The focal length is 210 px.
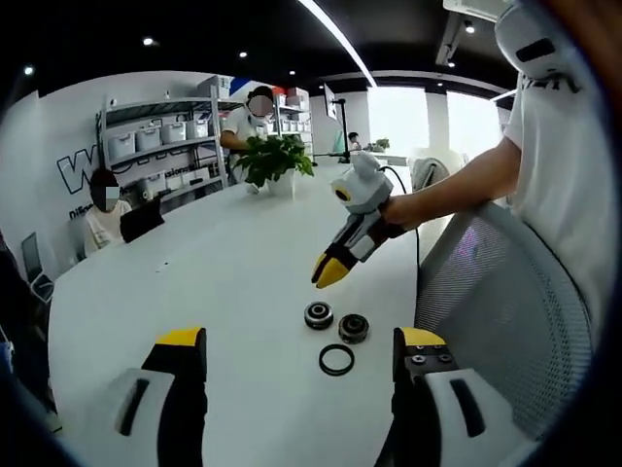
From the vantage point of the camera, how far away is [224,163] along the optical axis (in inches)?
95.54

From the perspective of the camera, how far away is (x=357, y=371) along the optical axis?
0.687 ft

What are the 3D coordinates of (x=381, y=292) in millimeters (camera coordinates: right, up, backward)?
(131, -98, -335)

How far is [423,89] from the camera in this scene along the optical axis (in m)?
3.823

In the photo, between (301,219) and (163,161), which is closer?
(301,219)

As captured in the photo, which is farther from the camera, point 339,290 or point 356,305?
point 339,290

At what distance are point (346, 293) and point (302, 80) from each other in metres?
5.594

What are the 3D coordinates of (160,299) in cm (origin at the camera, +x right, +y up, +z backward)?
(-31.0, -13.3, -34.1)

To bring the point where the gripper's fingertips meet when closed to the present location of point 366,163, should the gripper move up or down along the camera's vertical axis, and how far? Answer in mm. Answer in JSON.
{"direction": "up", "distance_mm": 157}

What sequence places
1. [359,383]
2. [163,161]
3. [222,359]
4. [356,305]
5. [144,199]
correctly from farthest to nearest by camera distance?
[163,161]
[144,199]
[356,305]
[222,359]
[359,383]

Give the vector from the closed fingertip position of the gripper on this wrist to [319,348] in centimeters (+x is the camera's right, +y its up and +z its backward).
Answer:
(1.3, -9.2, -13.2)

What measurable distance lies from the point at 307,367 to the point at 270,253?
1.006 ft

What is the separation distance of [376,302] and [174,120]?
10.341 ft

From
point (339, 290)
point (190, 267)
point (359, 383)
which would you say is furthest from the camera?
point (190, 267)

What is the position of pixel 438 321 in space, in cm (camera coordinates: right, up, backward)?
(21.5, -13.8, -26.4)

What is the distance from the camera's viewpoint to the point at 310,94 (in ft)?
16.700

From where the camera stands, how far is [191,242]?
58.2 centimetres

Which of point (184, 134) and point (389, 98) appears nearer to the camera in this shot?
point (184, 134)

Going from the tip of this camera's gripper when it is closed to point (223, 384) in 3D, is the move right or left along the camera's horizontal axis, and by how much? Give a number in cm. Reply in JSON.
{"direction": "left", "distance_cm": 11.0}

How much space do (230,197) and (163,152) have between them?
199.2cm

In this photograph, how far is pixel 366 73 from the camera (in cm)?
331.4

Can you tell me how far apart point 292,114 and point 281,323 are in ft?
16.357

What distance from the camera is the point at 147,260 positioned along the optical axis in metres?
0.496

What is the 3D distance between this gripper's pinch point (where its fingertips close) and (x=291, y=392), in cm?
14.7

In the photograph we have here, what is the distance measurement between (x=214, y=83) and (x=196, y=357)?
314.4 cm

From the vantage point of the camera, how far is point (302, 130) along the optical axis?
4.307 m

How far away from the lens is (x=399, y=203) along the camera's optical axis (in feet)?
0.921
